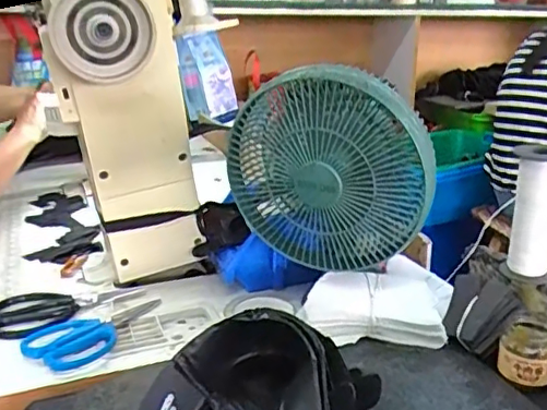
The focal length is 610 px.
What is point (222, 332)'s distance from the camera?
594 millimetres

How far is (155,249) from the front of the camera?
881 millimetres

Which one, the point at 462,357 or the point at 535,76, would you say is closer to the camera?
the point at 462,357

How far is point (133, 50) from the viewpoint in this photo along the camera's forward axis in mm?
780

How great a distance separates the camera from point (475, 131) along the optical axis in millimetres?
2300

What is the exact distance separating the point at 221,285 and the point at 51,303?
0.736 ft

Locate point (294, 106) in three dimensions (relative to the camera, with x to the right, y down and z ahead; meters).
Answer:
(0.023, -0.108, 0.672)

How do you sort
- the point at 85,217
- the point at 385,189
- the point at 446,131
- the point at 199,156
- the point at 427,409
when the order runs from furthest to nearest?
the point at 446,131
the point at 199,156
the point at 85,217
the point at 385,189
the point at 427,409

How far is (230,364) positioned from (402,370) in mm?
195

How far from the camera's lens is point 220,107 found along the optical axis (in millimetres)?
1767

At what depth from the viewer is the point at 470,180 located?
1.88m

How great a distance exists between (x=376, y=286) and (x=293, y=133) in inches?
8.46

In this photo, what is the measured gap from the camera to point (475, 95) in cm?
261.9

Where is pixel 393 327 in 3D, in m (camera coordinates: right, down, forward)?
(0.140, 0.143, 0.708)

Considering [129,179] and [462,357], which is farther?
[129,179]

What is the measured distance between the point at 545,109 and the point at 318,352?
57.71 inches

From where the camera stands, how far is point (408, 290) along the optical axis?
2.397ft

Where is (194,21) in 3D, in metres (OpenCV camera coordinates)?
(-0.123, -0.289, 0.974)

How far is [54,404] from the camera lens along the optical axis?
62.3 centimetres

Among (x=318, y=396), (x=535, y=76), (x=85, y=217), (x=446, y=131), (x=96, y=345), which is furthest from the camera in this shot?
(x=446, y=131)

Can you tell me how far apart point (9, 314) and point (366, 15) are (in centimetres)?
204.8

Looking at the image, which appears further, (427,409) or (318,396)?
(427,409)

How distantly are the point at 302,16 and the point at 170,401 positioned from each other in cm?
223.9
